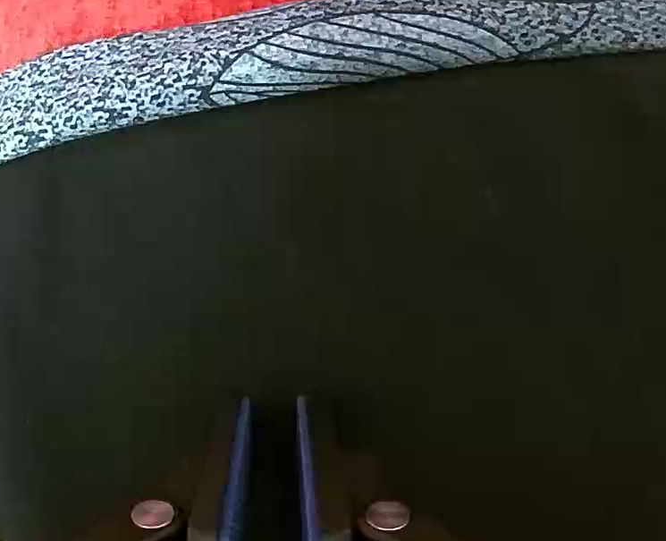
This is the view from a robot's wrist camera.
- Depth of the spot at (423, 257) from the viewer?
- 103 mm
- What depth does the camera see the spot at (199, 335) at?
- 98 mm
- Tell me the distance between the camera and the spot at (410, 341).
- 98 mm
